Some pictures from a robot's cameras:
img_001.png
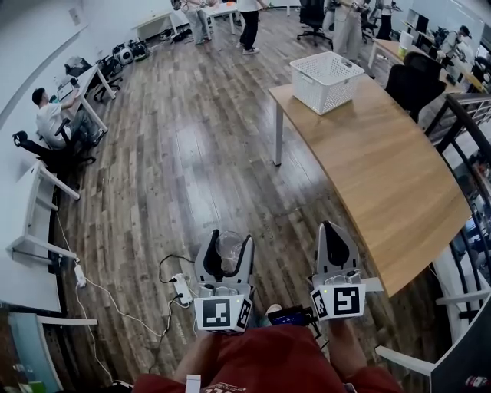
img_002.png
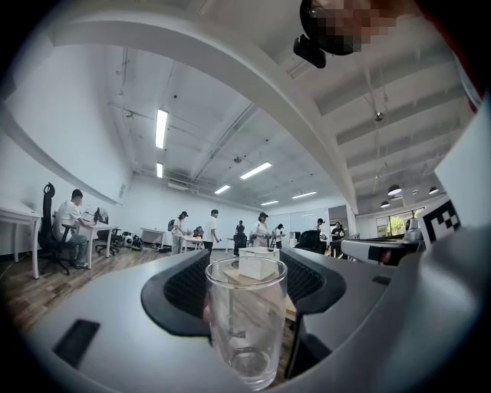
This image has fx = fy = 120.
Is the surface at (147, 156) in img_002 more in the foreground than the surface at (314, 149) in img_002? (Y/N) N
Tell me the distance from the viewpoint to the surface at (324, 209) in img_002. Around 16.3 ft
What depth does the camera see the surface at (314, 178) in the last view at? Around 16.4 ft
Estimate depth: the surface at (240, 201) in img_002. Around 23.3 ft
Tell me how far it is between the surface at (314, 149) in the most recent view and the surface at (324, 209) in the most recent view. Around 15.9 ft
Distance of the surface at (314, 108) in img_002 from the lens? Around 6.5 ft
